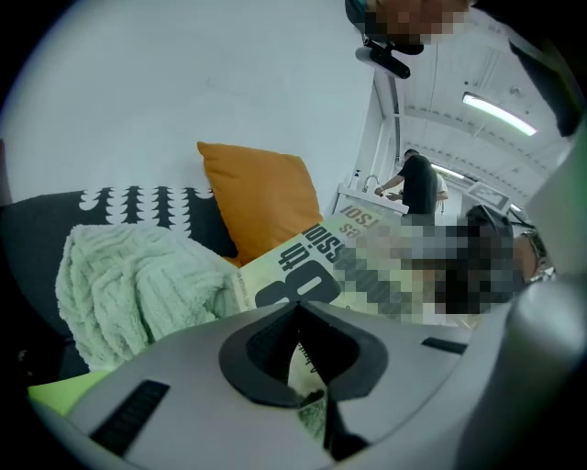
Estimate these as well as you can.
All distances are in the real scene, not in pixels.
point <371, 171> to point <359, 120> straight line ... 67.5 inches.
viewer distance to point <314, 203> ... 18.7 inches.
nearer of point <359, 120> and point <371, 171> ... Point <359, 120>.
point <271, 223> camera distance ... 12.4 inches.
